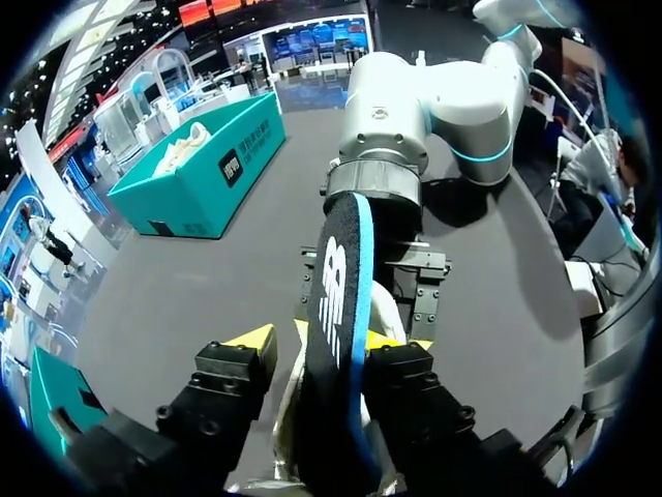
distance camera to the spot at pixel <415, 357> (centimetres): 7
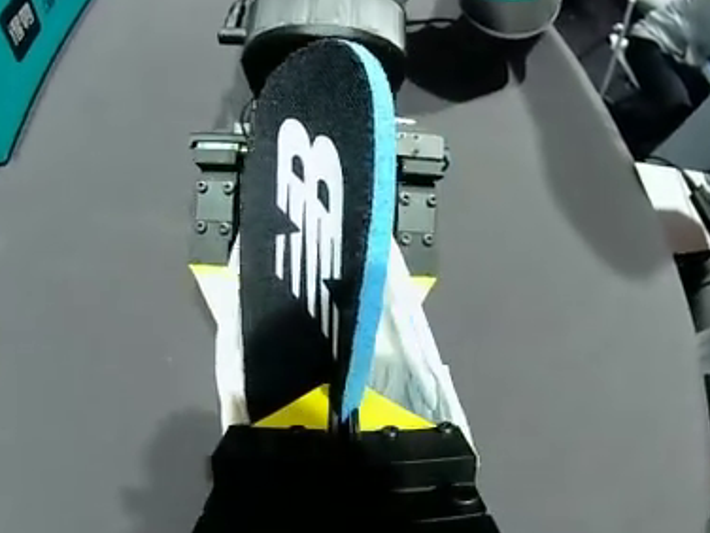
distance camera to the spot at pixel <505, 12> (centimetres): 25
